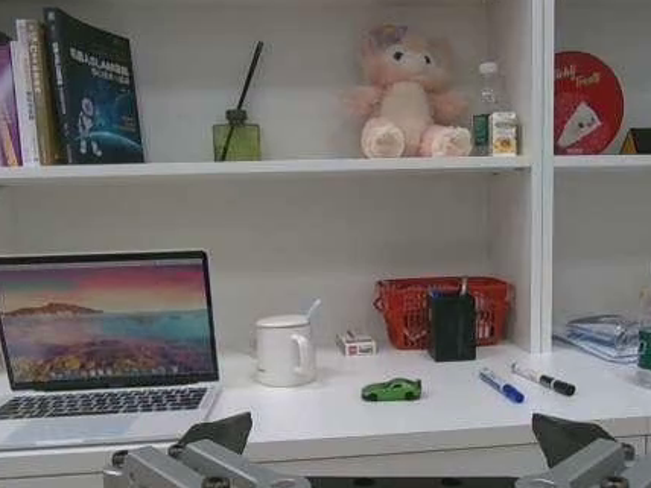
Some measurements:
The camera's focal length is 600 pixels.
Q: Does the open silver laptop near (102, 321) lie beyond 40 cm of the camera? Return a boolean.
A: True
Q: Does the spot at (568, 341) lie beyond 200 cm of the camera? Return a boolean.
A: False
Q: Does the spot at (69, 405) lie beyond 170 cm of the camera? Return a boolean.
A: False
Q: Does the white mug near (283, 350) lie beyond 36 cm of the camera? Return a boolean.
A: True
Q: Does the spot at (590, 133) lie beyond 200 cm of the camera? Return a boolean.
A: False
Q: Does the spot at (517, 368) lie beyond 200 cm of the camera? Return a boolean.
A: False
